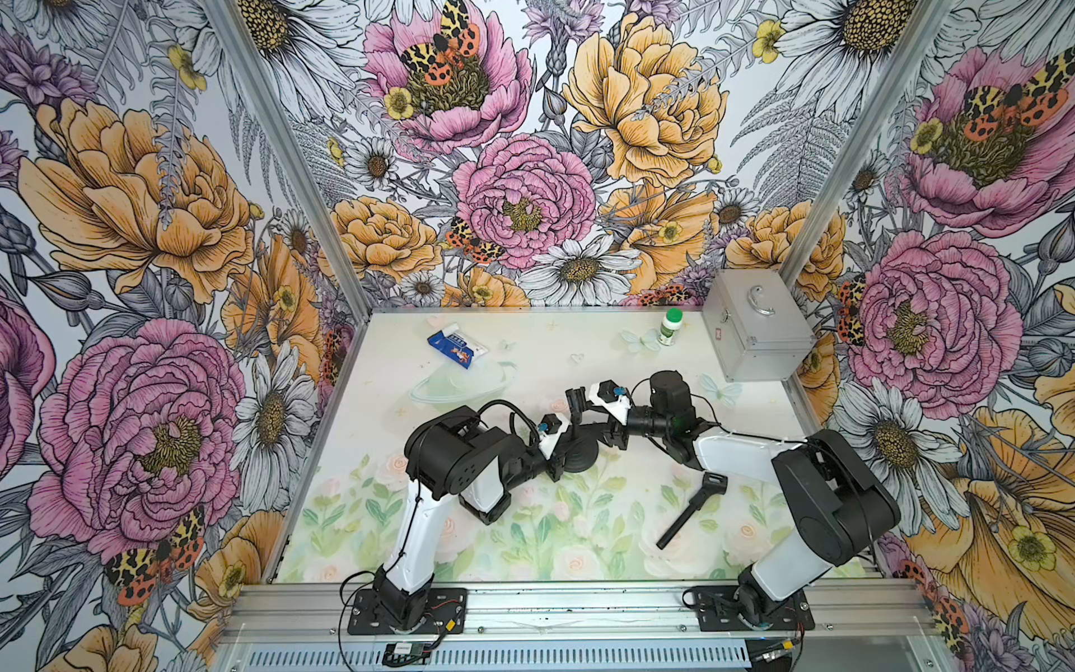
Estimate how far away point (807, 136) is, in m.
0.90
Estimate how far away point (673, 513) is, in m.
0.87
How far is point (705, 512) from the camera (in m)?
0.86
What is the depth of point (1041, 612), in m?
0.58
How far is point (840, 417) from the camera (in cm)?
98.4
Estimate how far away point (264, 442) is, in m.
0.85
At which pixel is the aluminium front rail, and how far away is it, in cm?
(277, 609), 78.7 cm
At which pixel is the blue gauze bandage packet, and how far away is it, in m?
(463, 350), 1.097 m
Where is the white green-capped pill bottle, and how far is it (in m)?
(672, 321), 1.096 m
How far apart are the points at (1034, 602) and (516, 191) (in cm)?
111.8
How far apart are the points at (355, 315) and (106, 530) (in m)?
0.77
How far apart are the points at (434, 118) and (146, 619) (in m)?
0.96
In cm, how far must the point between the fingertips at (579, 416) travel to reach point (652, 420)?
15.3
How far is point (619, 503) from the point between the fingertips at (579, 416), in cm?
20.3
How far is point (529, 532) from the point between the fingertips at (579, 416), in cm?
24.8
